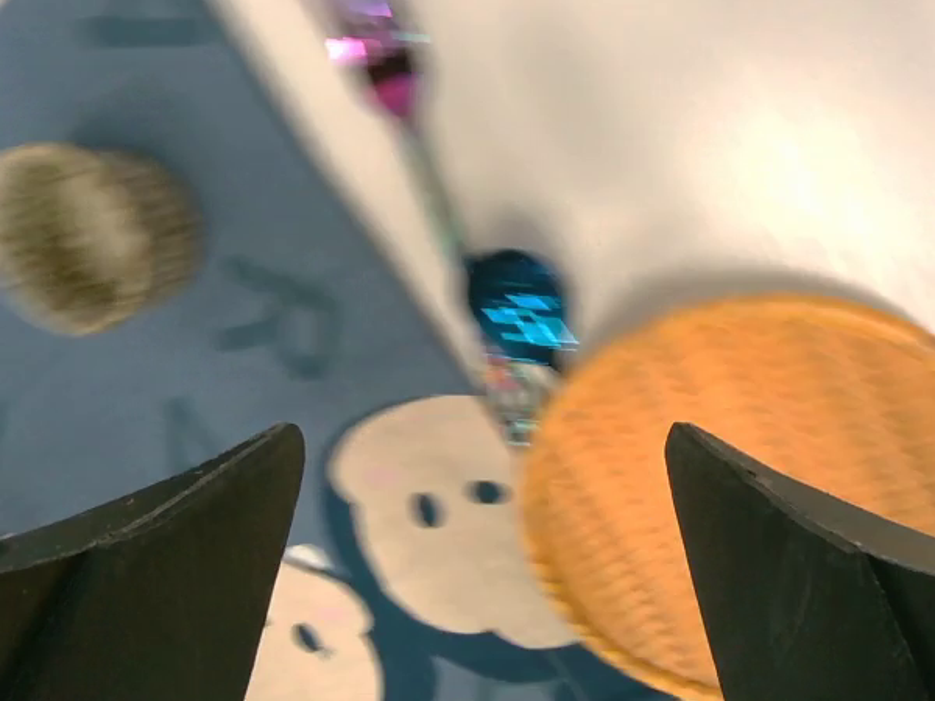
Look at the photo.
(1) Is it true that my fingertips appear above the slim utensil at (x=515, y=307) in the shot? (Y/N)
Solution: N.
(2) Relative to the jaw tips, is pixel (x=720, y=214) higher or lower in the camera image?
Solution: Pixel (x=720, y=214) is higher in the camera image.
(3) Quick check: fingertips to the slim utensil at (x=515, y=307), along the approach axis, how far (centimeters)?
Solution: Something like 7.1 centimeters.
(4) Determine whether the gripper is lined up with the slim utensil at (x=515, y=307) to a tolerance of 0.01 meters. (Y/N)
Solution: N.
